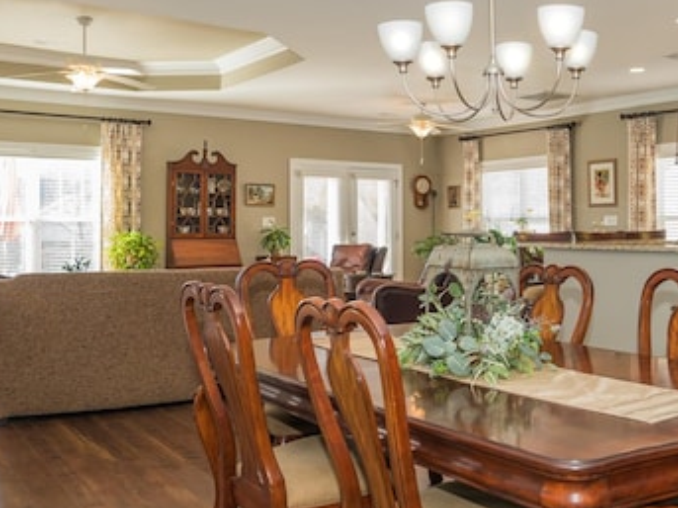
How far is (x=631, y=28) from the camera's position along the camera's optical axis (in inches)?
228

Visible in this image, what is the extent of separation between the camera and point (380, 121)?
11.3 meters

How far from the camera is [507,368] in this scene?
7.64 ft

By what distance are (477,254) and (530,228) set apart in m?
8.42

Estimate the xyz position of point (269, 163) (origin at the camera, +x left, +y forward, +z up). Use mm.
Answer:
(894, 10900, 1220)

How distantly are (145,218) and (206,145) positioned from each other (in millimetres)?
1211

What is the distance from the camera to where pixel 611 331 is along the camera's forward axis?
4722 millimetres

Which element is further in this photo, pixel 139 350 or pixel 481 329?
pixel 139 350

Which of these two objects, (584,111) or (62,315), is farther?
(584,111)

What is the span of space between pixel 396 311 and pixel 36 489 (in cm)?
260

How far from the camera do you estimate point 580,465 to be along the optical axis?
1.52 m

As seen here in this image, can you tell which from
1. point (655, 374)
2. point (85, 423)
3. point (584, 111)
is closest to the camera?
point (655, 374)

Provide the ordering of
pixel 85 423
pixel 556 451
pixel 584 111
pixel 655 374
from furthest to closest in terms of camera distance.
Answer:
pixel 584 111 > pixel 85 423 > pixel 655 374 > pixel 556 451

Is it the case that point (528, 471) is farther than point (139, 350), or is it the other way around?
point (139, 350)

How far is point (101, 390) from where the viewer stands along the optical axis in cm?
535

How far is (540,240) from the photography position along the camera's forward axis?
5.83m

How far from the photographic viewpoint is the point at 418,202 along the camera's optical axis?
39.5 feet

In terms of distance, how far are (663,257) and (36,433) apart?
3.78m

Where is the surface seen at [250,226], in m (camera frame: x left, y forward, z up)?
(1.13, 10.73, 0.37)

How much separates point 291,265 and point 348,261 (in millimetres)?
6712

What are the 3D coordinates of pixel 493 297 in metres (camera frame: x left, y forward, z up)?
(-0.49, 2.46, -0.14)

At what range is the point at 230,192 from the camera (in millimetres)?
10571

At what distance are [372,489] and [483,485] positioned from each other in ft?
0.91
